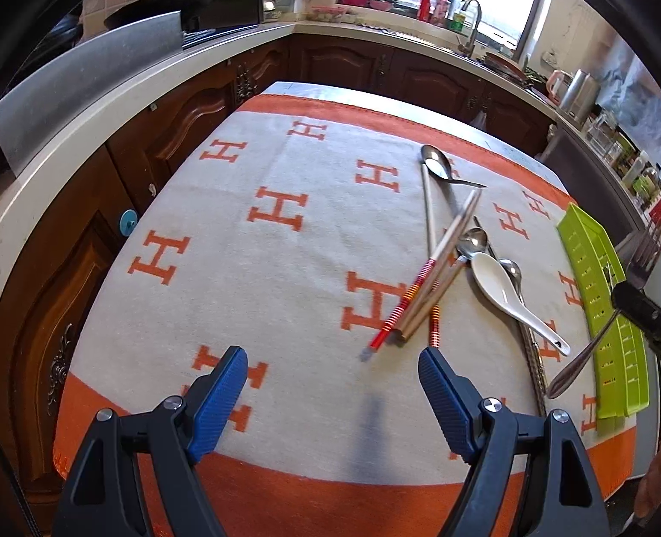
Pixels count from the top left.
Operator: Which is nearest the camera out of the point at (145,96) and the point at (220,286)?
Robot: The point at (220,286) is closest.
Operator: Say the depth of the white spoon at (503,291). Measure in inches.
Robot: Somewhere near 7.8in.
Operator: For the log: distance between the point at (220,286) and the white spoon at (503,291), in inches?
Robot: Best guess: 9.2in.
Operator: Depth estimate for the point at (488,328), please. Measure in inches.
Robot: Roughly 7.0in.
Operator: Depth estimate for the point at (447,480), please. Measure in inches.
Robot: Close to 4.5in.
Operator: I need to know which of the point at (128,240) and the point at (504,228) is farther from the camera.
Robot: The point at (504,228) is further away.
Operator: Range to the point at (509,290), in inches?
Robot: Around 7.7in.
